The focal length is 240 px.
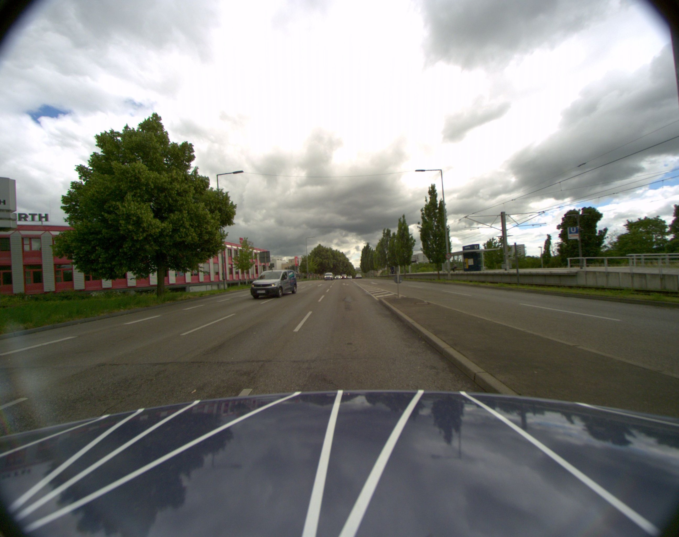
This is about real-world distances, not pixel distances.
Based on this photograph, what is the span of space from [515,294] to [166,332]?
16148mm

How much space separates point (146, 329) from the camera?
7.72 meters

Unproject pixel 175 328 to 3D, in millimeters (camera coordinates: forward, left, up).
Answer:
(7652, 5303, -1853)

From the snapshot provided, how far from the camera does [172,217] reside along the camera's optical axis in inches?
545

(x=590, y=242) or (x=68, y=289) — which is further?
(x=590, y=242)

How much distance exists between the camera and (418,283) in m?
25.0

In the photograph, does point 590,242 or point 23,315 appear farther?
point 590,242

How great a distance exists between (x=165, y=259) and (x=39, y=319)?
8210 millimetres

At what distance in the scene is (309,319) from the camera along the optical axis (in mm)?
8364

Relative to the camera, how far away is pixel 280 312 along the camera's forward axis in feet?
32.5

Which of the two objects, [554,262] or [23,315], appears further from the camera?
[554,262]

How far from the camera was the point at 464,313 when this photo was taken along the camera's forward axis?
27.5 feet

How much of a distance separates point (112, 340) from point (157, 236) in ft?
28.4

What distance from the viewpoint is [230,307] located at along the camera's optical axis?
11.9m

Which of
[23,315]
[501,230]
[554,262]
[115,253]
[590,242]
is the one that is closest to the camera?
[23,315]

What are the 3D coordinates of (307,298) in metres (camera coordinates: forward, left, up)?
(14.81, 2.05, -1.68)

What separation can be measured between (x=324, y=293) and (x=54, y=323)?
12.7m

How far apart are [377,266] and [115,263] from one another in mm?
50457

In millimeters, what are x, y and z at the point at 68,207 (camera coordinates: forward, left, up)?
(14486, 16564, 3874)

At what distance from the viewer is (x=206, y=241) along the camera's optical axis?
1561 centimetres

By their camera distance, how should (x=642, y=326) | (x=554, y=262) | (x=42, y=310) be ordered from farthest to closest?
(x=554, y=262) → (x=42, y=310) → (x=642, y=326)

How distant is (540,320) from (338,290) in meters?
14.7

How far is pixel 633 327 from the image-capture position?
5.93m
